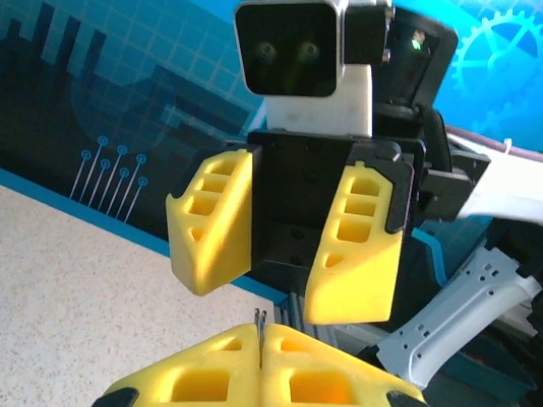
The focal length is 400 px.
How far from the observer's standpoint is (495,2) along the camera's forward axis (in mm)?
627

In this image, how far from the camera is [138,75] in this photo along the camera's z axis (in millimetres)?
650

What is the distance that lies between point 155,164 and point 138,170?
0.106ft

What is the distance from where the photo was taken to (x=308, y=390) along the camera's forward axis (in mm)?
73

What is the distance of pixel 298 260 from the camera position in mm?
202

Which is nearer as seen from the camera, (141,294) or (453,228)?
(141,294)

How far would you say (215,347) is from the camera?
0.255 feet

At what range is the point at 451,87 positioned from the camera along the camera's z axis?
679 millimetres

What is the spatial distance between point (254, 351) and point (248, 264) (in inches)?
4.28

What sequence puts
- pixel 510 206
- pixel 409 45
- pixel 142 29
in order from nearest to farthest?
pixel 409 45, pixel 510 206, pixel 142 29

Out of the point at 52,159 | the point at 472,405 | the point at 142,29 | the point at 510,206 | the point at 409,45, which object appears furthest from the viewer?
the point at 472,405

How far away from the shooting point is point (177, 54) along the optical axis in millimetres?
639

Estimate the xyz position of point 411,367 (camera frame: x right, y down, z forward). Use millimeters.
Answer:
(165, 195, 473)

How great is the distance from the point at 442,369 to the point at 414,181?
789 millimetres

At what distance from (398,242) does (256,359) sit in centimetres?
7.1

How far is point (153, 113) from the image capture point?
67.6 cm

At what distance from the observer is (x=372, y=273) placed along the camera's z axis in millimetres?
125

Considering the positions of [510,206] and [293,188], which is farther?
[510,206]

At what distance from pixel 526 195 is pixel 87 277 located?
555mm

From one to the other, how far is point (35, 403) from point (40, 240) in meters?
0.271

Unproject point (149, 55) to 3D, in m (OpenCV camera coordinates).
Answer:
(-0.199, -0.243, 0.638)

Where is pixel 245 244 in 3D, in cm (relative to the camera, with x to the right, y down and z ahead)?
(-1.2, 1.8, 17.6)

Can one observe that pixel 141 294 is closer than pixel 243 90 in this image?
Yes
